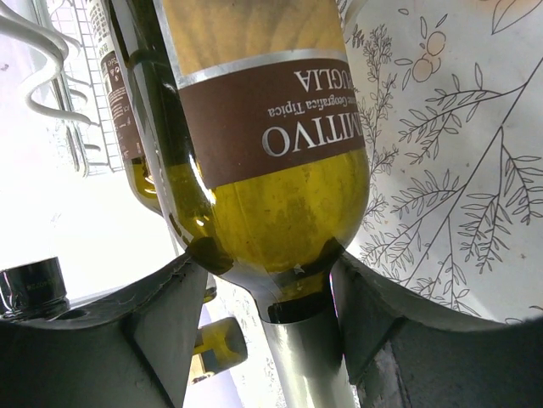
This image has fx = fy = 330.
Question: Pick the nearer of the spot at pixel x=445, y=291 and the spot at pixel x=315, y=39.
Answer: That would be the spot at pixel x=315, y=39.

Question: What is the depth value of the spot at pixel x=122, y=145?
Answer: The camera is 10.4 inches from the spot at pixel x=122, y=145.

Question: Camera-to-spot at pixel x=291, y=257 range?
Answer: Close to 3.8 inches.

